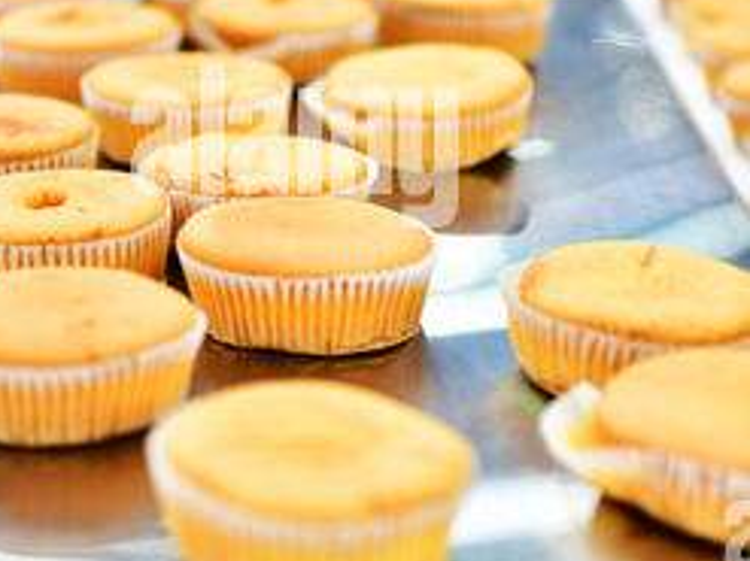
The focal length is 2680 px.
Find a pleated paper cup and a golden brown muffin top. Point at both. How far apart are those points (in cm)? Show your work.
Pleated paper cup: pixel (299, 547), depth ≈ 57.6 cm
Golden brown muffin top: pixel (317, 453), depth ≈ 59.5 cm
Offset in the image plane ≈ 1.9 cm
Depth offset = 59.5 - 57.6 = 1.9 cm
Straight-line distance = sqrt(offset in the image plane^2 + depth offset^2) = sqrt(1.9^2 + 1.9^2) = 2.7 cm
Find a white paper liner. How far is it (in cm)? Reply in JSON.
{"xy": [283, 526], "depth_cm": 57.4}
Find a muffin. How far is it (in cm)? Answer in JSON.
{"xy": [308, 495], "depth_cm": 57.9}
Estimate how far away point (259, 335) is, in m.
0.72
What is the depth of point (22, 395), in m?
0.65
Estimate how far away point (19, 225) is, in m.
0.74
